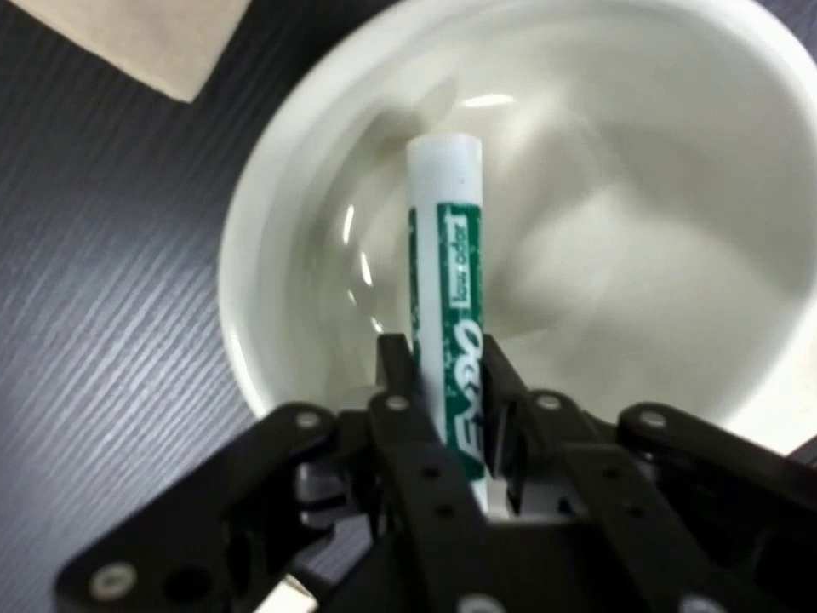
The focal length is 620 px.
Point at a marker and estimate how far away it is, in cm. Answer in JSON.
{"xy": [445, 246], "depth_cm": 15.4}
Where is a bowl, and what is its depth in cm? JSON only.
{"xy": [673, 340], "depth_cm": 17.3}
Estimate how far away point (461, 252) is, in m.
0.154
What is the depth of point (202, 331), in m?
0.196
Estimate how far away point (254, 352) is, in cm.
15.9
